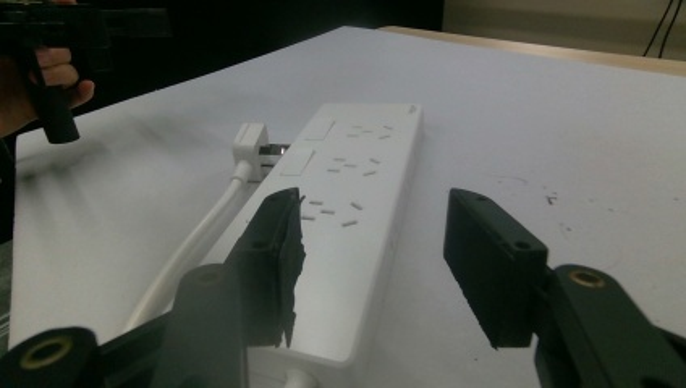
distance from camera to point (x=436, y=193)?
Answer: I'd say 22.6 cm.
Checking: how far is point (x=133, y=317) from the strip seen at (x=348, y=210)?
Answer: Roughly 11.5 cm.
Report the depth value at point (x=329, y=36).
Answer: Roughly 57.6 cm.
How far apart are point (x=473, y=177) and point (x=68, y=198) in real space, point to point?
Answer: Just about 31.1 cm.
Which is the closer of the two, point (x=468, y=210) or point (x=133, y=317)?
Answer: That's point (x=468, y=210).
